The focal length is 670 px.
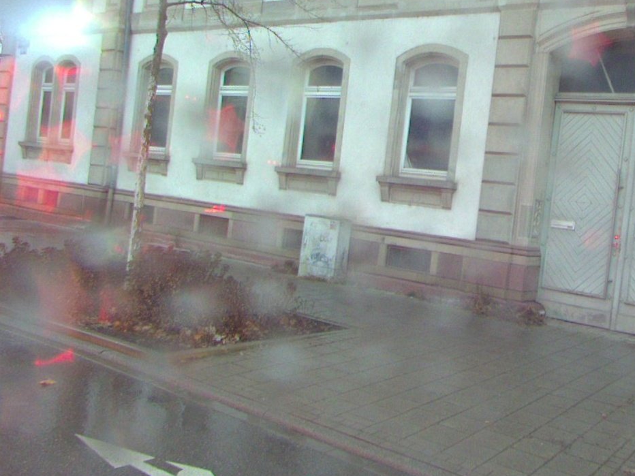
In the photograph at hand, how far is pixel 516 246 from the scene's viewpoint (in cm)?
958

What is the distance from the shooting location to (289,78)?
12.9 m

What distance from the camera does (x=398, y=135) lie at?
11161 mm

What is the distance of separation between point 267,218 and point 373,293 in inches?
128

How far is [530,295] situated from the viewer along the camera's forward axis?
31.3 feet

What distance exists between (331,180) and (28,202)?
993cm

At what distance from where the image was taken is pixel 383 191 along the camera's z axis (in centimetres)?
1119

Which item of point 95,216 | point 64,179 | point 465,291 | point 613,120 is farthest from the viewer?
point 64,179

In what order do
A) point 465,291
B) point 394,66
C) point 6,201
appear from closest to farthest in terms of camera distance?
1. point 465,291
2. point 394,66
3. point 6,201

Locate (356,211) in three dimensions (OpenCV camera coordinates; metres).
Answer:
(0.69, -0.43, 11.64)

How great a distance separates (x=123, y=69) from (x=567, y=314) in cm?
1144

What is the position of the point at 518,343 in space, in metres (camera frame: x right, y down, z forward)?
(2.34, 1.20, 7.62)

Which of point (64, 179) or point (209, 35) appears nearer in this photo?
point (209, 35)

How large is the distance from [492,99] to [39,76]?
43.4 ft

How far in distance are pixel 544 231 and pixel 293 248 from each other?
484 cm

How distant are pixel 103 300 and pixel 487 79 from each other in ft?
19.9

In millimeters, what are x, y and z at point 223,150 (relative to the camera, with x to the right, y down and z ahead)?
(-1831, -1727, 14233)

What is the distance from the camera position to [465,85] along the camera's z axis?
10.2m

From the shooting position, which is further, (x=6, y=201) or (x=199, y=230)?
(x=6, y=201)

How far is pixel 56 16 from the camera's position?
18.0 metres

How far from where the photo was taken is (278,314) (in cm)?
782

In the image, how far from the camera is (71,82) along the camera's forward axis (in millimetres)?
18016

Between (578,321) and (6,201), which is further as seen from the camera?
(6,201)
